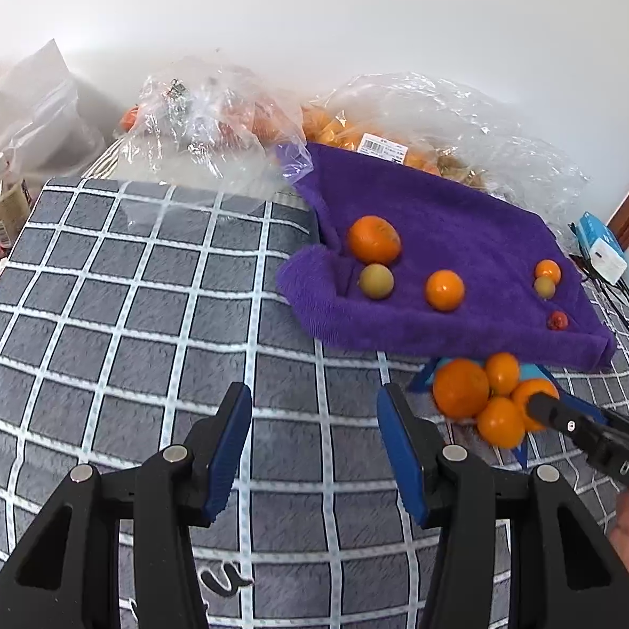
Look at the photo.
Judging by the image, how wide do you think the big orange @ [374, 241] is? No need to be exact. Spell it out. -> four centimetres
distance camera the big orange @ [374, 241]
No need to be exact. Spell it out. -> twenty-three centimetres
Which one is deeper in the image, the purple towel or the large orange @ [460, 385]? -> the purple towel
